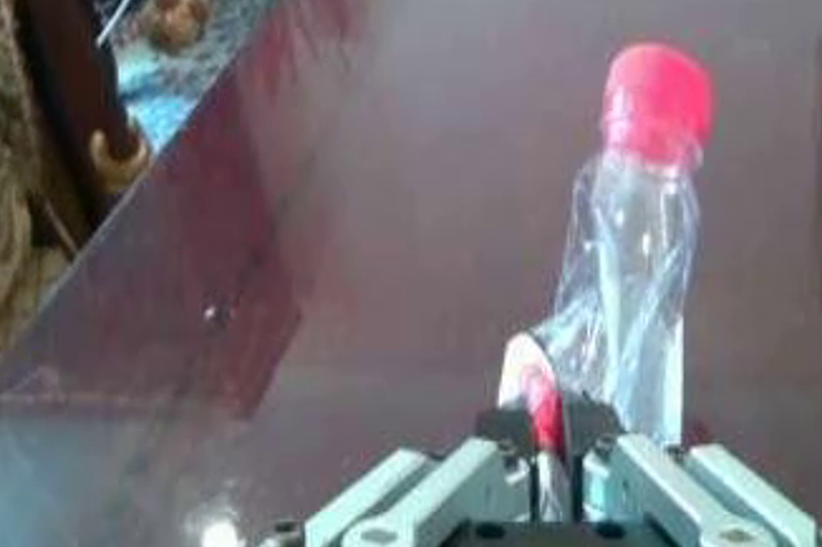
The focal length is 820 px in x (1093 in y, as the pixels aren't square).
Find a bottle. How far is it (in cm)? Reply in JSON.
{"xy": [613, 336], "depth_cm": 20.5}
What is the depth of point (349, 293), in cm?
33.0
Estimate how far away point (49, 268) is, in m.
0.854
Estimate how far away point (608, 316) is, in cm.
20.8
